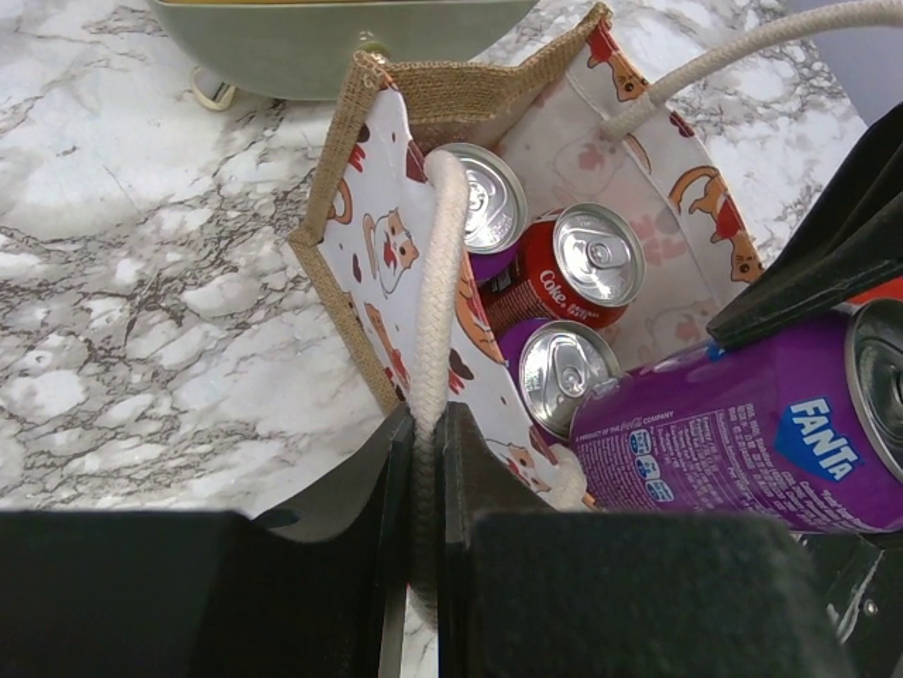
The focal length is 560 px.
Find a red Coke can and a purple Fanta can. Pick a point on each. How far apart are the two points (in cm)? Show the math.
Red Coke can: at (579, 269), depth ≈ 25.7 cm
Purple Fanta can: at (782, 427), depth ≈ 13.8 cm
Difference across the image ≈ 6.1 cm
Depth difference = 25.7 - 13.8 = 11.9 cm
Distance = √(difference across the image² + depth difference²) = √(6.1² + 11.9²) = 13.4 cm
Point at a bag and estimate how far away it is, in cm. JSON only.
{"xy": [579, 123], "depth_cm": 28.1}
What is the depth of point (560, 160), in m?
0.303
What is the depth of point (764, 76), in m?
0.577
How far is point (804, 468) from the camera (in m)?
0.136
